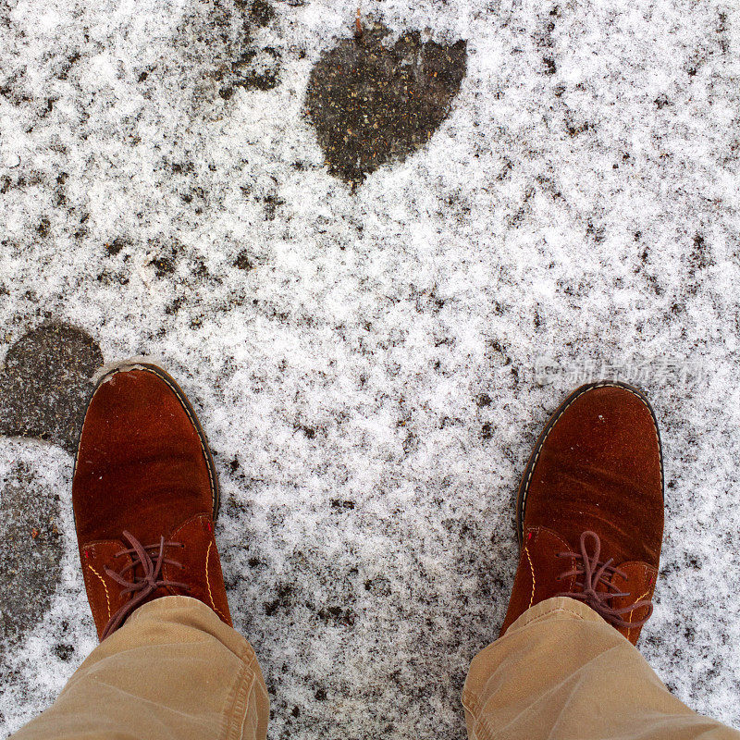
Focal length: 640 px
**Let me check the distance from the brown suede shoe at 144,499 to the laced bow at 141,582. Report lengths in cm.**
It comes to 6.0 cm.

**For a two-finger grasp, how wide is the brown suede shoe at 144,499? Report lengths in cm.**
Approximately 10.9 cm.

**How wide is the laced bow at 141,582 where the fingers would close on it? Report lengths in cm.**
It's about 5.8 cm across.

